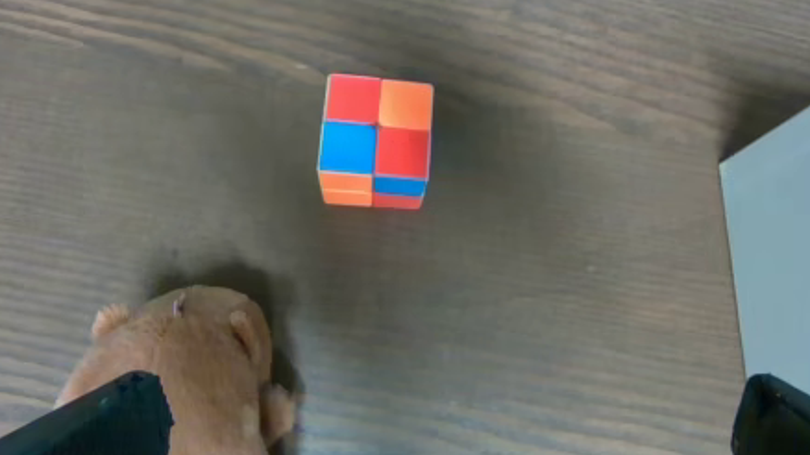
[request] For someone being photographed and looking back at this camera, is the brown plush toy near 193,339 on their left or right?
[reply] right
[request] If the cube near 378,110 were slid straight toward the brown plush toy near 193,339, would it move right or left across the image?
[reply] left
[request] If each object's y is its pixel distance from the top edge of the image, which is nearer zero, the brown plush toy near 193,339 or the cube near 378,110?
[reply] the cube
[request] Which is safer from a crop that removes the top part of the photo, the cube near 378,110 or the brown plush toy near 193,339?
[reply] the brown plush toy
